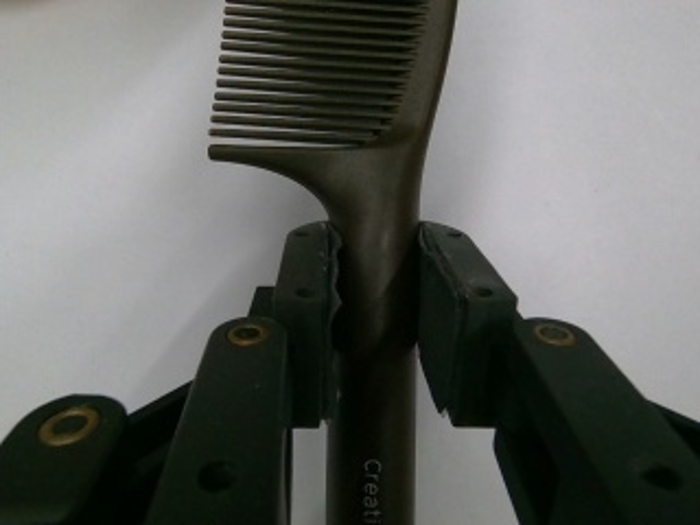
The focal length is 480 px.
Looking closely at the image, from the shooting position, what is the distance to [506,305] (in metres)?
0.08

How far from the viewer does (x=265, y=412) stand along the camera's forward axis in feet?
0.19

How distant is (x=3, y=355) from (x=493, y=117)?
0.523 feet

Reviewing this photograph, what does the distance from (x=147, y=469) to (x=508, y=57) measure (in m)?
0.15

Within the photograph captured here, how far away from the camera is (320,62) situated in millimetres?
89

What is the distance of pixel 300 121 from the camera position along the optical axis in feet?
0.30

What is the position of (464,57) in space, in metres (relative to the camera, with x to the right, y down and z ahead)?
(0.037, -0.066, 0.154)

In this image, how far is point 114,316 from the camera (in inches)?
5.21

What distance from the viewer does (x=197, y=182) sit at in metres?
0.14

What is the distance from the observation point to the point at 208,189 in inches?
5.55

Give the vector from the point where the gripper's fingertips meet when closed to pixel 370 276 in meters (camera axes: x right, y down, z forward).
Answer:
(-0.004, 0.001, -0.016)

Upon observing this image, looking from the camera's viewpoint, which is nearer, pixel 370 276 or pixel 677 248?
pixel 370 276

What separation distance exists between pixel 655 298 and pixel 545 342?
0.09 metres

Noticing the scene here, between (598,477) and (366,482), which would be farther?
(366,482)

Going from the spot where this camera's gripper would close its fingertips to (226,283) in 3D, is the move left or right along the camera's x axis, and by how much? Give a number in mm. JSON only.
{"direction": "left", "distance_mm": 43}

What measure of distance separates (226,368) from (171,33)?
12.9cm

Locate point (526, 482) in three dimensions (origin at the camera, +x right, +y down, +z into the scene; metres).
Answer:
(0.025, 0.031, 0.068)

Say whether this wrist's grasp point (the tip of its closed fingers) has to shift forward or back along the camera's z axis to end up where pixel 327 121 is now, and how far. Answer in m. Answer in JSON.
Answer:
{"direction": "back", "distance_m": 0.021}

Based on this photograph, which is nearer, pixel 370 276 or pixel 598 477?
pixel 598 477

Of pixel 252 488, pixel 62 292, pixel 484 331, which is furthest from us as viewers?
pixel 62 292

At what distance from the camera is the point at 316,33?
0.09 m

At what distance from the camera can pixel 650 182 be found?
14.8 cm

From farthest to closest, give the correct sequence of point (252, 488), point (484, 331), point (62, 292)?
point (62, 292)
point (484, 331)
point (252, 488)

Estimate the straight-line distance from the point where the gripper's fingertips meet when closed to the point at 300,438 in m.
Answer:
0.05

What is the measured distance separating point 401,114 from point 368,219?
2.1cm

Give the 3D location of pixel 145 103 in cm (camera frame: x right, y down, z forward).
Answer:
(-6.3, -4.9, 14.5)
